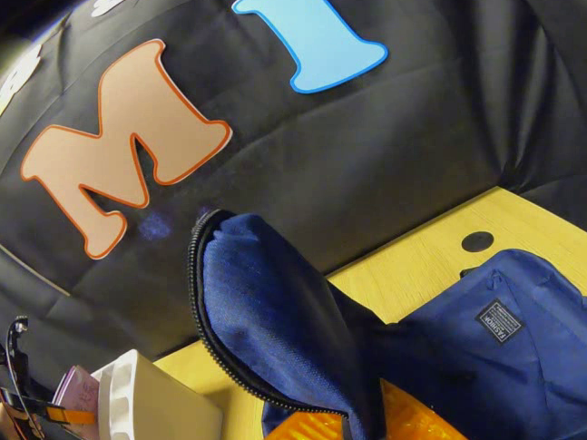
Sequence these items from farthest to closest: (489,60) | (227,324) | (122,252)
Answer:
(122,252) → (489,60) → (227,324)

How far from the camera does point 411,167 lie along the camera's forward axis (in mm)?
444

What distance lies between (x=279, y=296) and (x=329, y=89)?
0.39 metres

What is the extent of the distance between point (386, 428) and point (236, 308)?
7.4 centimetres

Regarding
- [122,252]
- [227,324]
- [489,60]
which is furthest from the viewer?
[122,252]

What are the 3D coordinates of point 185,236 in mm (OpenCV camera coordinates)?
(-191, 25, 486)

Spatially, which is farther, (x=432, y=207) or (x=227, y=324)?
(x=432, y=207)

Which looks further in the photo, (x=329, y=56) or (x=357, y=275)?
(x=357, y=275)

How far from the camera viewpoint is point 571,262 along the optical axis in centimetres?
22.4

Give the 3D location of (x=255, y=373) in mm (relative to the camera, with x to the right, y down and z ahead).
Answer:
(-17, 61, 92)

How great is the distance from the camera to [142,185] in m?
0.43

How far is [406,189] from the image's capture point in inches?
18.17

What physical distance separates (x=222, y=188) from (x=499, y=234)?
0.43m

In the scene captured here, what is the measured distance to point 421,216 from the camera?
0.49m

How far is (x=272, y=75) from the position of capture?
386mm

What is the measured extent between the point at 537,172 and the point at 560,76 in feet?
0.79

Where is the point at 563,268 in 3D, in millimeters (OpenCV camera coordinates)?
(314, 53, 227)

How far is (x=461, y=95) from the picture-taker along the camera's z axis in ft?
1.25

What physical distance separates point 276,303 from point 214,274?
2.6 cm

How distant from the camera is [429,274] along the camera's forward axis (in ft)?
1.26

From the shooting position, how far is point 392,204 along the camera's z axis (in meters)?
0.48

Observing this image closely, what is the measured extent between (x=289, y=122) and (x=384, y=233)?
0.27 m

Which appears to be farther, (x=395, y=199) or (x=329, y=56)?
(x=395, y=199)
